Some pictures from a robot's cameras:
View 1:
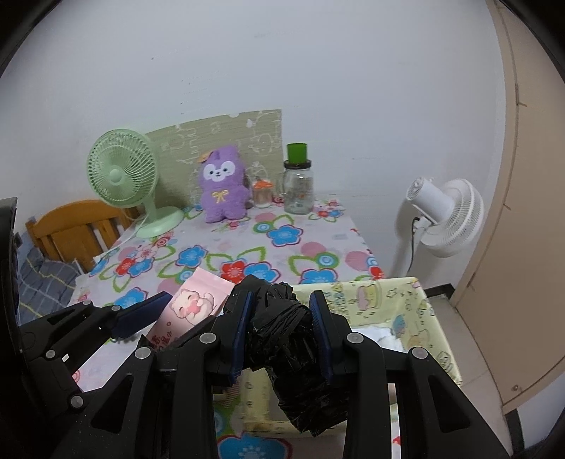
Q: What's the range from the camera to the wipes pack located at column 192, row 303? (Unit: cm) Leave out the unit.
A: 14.4
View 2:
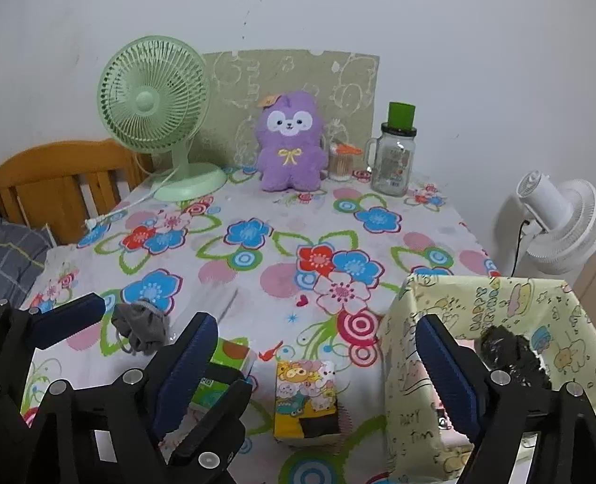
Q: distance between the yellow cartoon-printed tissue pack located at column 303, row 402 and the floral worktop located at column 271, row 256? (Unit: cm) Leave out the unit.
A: 22.5
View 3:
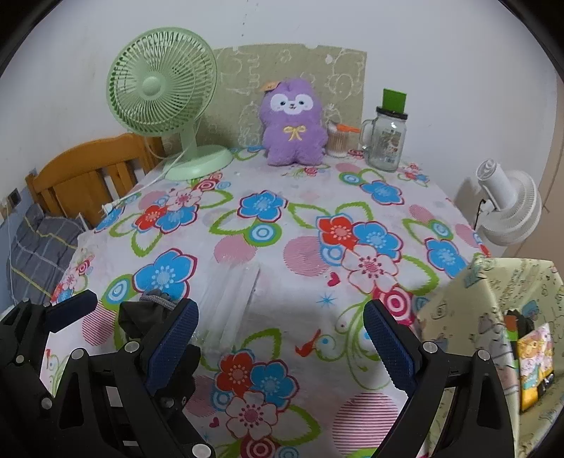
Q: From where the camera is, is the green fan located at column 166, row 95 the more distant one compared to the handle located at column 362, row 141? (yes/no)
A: no
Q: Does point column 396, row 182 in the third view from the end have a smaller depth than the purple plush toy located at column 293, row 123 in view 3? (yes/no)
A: no
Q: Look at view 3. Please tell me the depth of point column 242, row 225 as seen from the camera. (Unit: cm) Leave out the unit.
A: 29.3
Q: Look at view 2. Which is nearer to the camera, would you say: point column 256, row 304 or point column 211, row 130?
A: point column 256, row 304
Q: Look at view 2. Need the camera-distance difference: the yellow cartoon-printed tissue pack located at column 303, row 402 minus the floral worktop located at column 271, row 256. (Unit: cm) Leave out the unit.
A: -19.4
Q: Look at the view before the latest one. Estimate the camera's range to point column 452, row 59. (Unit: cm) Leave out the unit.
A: 50.2
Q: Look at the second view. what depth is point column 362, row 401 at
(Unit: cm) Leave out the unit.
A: 22.7
